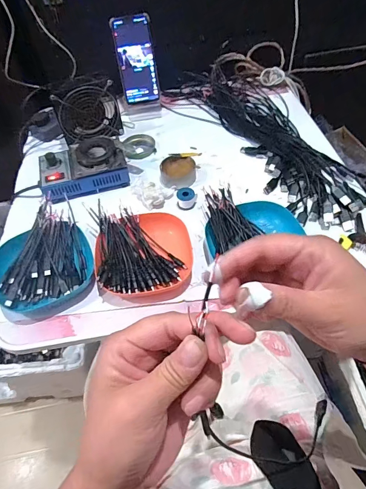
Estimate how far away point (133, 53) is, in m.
0.711
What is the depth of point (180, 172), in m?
0.600
